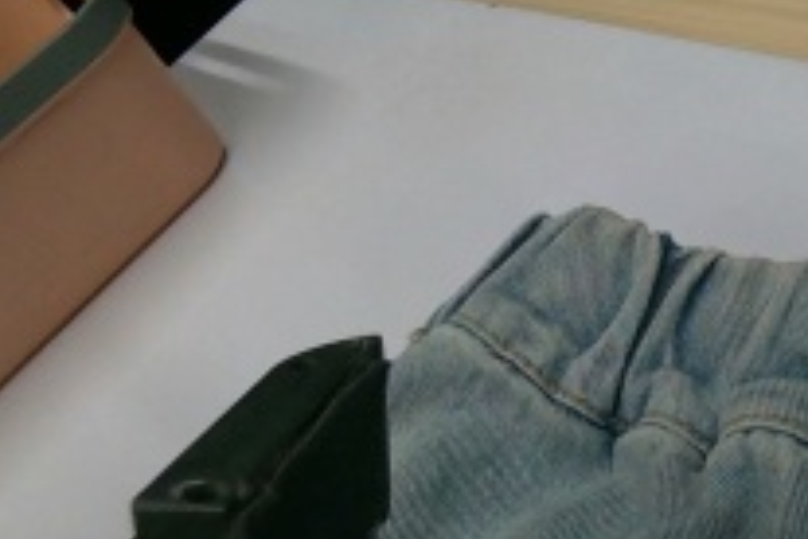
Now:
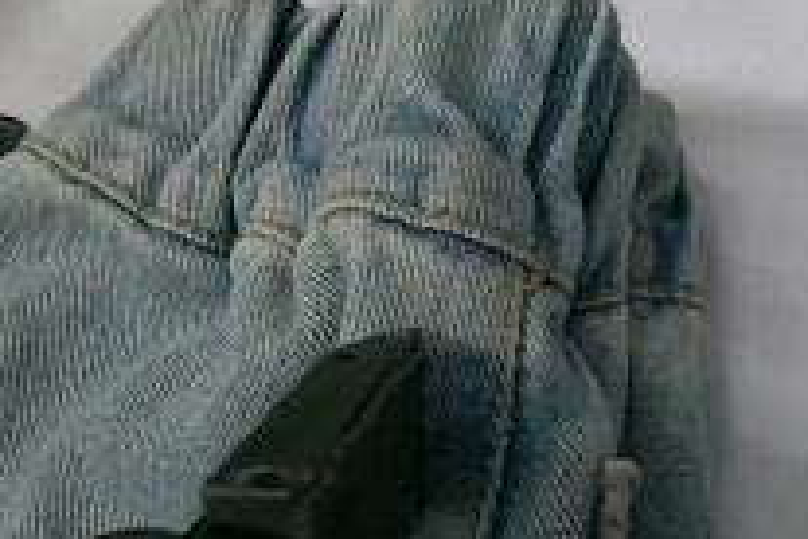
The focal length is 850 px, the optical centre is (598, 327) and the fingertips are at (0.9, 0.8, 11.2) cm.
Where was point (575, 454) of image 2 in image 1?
out of view
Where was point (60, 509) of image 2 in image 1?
out of view
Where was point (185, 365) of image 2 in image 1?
[592, 516]
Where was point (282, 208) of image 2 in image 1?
[685, 410]
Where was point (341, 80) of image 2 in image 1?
[727, 317]
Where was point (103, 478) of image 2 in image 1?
out of view
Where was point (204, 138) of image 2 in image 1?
[603, 339]
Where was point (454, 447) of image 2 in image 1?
out of view
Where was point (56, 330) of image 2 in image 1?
[466, 467]
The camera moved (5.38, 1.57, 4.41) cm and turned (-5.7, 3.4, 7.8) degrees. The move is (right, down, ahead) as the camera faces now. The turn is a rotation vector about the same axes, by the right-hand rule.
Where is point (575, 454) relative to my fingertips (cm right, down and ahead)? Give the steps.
In image 1: out of view, so can't triangulate
Depth ≈ 10.4 cm
Right of the camera = (x - centre x) × depth / focal length = (575 - 598) × 10.4 / 850 = -0.3 cm
Down from the camera = (y - centre y) × depth / focal length = (454 - 327) × 10.4 / 850 = 1.6 cm
Offset = (right, down, depth) - fingertips = (-0.3, 1.6, 10.4) - (0.9, 0.8, 11.2) = (-1.2, 0.8, -0.8) cm
Between the fingers? yes
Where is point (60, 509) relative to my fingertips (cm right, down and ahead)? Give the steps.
In image 1: out of view, so can't triangulate
Depth ≈ 11.9 cm
Right of the camera = (x - centre x) × depth / focal length = (60 - 598) × 11.9 / 850 = -7.5 cm
Down from the camera = (y - centre y) × depth / focal length = (509 - 327) × 11.9 / 850 = 2.5 cm
Offset = (right, down, depth) - fingertips = (-7.5, 2.5, 11.9) - (0.9, 0.8, 11.2) = (-8.4, 1.7, 0.7) cm
Between the fingers? no
